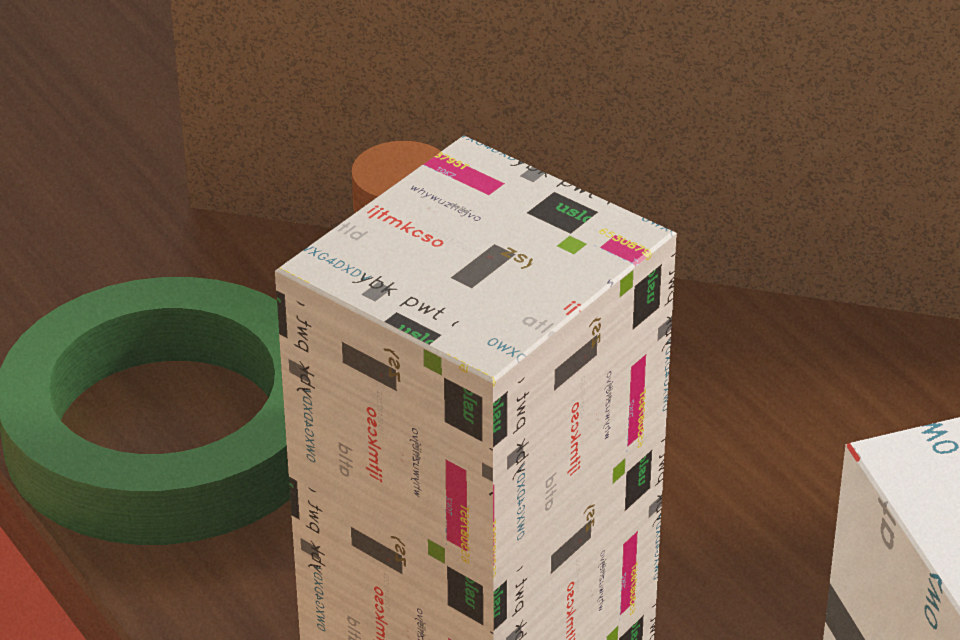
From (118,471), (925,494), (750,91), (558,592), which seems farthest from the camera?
(750,91)

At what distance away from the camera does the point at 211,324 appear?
2.950ft

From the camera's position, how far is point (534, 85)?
2.987 feet

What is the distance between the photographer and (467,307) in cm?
60.9

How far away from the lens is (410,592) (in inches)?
25.80

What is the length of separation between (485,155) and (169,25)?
453 mm

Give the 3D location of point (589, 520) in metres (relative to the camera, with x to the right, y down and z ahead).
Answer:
(0.028, 0.051, 0.659)

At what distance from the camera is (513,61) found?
906 mm

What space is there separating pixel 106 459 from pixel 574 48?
21.6 centimetres

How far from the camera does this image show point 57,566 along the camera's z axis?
84.3cm

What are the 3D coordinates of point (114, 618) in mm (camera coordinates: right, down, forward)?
(-115, 94, 815)

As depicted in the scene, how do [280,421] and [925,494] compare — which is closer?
[925,494]

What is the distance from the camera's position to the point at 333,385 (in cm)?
63.1

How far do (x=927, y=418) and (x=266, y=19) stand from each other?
0.272m

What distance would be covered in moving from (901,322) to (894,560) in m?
0.338

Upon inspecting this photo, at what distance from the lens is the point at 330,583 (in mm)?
678

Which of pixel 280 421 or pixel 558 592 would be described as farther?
pixel 280 421

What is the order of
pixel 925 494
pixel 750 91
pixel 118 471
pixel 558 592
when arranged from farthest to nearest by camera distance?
pixel 750 91 > pixel 118 471 > pixel 558 592 > pixel 925 494

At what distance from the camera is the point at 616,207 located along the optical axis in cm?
64.0

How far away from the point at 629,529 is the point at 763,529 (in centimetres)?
17.3

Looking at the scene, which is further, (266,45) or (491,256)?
(266,45)

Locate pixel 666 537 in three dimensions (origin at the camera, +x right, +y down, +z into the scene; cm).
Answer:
(6.1, 7.1, 84.2)

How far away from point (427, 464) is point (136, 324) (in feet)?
0.981
